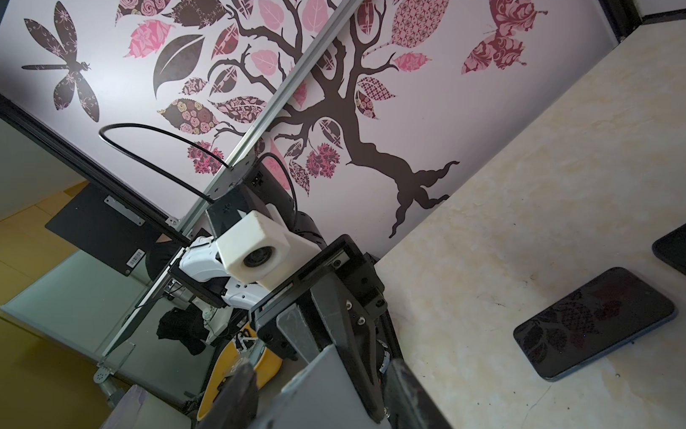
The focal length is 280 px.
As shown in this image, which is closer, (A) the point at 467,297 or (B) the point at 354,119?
(A) the point at 467,297

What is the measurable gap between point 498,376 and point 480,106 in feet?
1.799

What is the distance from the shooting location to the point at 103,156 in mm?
645

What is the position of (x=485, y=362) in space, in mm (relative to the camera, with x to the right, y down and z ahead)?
(198, 194, 414)

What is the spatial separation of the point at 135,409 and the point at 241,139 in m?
1.202

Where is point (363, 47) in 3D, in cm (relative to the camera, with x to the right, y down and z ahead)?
(4.2, -34.0, 62.0)

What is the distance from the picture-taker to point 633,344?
324 millimetres

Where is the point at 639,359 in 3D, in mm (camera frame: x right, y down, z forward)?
(301, 138, 314)

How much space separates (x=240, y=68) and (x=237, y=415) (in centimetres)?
67.1

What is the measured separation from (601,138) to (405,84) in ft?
1.193

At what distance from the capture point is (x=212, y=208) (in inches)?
6.71

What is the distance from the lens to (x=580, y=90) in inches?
23.80

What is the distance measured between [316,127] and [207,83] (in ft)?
0.845

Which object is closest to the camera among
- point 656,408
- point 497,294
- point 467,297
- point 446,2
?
point 656,408

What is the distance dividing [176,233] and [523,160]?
2.690 ft

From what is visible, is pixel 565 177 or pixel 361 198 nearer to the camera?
pixel 565 177

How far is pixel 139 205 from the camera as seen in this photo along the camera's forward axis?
0.682 meters

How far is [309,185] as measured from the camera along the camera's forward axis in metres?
0.731

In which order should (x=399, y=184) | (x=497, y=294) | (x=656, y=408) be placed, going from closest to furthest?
(x=656, y=408) < (x=497, y=294) < (x=399, y=184)

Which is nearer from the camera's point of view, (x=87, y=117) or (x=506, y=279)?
(x=506, y=279)

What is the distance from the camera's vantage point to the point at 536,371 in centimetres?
36.7

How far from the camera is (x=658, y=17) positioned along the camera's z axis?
22.77 inches

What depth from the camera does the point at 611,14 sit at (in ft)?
2.076
